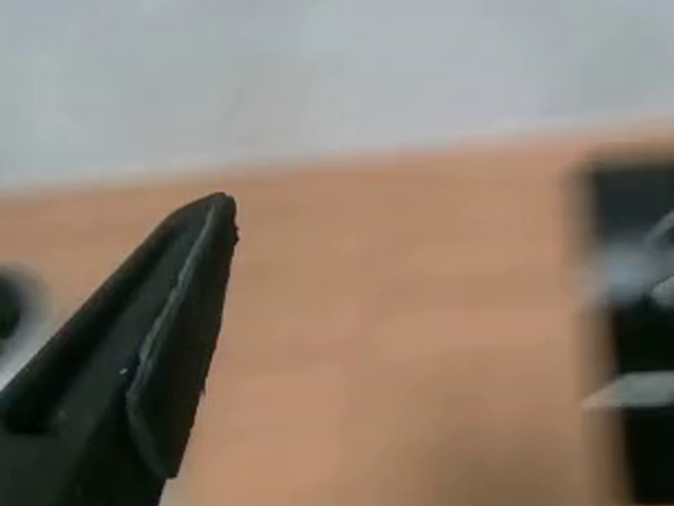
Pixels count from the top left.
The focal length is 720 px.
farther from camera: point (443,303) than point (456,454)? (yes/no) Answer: Yes
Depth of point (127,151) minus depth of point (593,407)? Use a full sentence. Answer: How much farther point (127,151) is than point (593,407) from the camera: 45.3 cm.
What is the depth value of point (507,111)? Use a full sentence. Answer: The distance between the lens and point (507,111) is 83.7 cm.
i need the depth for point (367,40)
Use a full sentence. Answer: Point (367,40) sits 80.9 cm from the camera.
